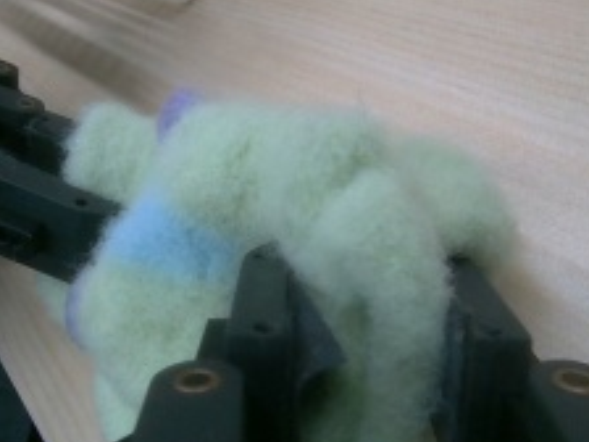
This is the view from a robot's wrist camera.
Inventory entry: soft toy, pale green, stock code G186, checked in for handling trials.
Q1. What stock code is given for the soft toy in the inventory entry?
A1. The stock code given for the soft toy is G186.

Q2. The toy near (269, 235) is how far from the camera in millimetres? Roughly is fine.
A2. 93 mm.

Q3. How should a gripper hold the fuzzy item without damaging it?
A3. Close the jaws gently and use only light pressure, because it looks soft and could be squashed or pulled out of shape.

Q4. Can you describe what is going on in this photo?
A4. A fuzzy, pale green soft toy with blue and purple patches is over a light surface with a wood-like grain. Black gripper jaws are around part of it at the bottom of the view, and another black mechanical part reaches in from the left. The picture is somewhat blurry.

